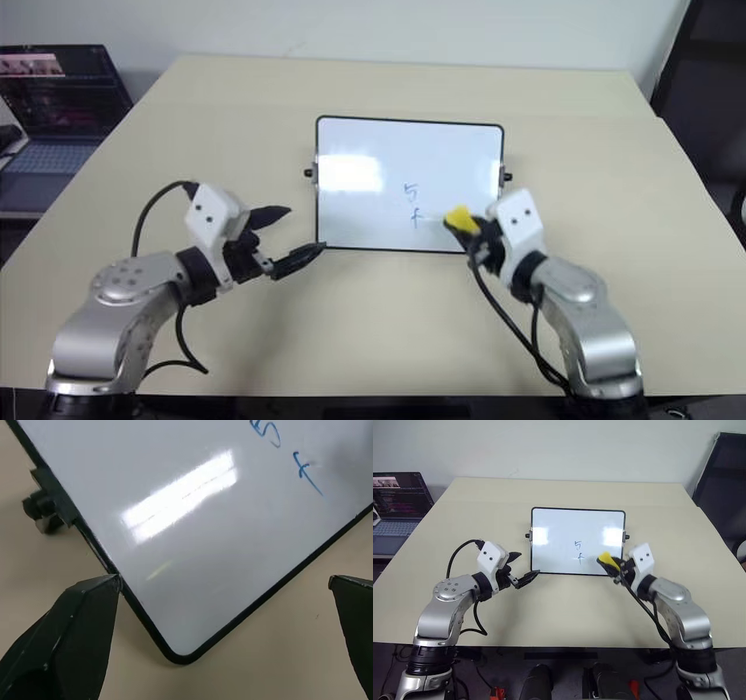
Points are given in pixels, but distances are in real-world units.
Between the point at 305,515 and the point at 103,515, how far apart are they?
13.3 cm

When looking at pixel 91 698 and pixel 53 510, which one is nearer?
pixel 91 698

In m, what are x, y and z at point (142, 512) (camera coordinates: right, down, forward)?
(-0.025, -0.027, 0.179)

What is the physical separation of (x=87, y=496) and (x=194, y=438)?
76 mm

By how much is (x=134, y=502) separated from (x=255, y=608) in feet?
0.309

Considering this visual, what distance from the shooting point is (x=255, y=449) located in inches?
8.25

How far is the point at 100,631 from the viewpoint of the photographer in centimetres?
8.5

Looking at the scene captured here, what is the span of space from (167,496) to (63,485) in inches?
2.21

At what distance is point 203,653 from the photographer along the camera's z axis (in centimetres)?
17.7

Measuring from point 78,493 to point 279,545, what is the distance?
12.5 cm

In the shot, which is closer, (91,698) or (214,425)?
(91,698)

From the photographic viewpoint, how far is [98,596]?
8.4cm

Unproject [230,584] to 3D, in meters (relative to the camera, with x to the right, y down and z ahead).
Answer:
(0.026, 0.015, 0.188)

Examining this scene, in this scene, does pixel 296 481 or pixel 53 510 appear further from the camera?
pixel 296 481

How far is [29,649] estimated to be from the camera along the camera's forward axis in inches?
2.47

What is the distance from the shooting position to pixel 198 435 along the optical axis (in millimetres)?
198

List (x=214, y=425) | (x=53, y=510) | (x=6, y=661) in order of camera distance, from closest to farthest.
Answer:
1. (x=6, y=661)
2. (x=53, y=510)
3. (x=214, y=425)

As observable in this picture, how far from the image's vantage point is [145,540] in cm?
17.7

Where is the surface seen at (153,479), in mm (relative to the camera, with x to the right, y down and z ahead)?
(-19, -46, 184)

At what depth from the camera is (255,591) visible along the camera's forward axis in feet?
0.630

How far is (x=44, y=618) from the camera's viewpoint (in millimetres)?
70

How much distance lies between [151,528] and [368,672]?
0.129 meters

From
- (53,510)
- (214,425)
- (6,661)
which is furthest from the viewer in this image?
(214,425)
